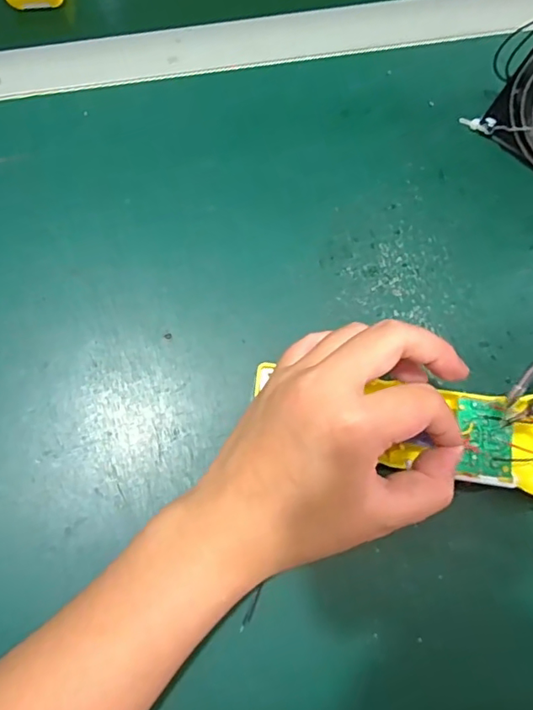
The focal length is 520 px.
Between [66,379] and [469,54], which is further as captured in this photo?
[469,54]

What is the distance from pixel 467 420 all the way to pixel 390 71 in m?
0.24

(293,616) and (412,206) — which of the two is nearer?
(293,616)

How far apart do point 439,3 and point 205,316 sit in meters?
0.30

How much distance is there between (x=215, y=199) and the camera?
1.030 ft

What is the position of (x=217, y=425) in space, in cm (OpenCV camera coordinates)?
(-2.7, 3.8, 28.8)

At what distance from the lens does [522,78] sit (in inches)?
11.29

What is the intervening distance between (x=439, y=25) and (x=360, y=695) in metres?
0.41

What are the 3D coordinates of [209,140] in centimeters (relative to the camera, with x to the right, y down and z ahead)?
(-3.7, -13.9, 31.9)

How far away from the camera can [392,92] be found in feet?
1.12

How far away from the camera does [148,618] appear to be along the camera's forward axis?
0.699 feet

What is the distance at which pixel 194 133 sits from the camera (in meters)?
0.32

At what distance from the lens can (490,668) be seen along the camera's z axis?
27.0cm

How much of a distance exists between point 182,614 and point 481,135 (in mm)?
323

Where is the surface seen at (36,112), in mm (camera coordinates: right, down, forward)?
(-152, -161, 315)

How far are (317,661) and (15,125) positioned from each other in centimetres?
35.3

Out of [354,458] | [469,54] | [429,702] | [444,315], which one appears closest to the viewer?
[354,458]

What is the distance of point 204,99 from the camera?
324 mm

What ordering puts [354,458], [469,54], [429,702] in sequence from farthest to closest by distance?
[469,54] > [429,702] > [354,458]

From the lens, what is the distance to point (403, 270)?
31.3 centimetres

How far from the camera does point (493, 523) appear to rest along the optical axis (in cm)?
28.6

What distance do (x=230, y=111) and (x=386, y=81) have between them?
11.0cm
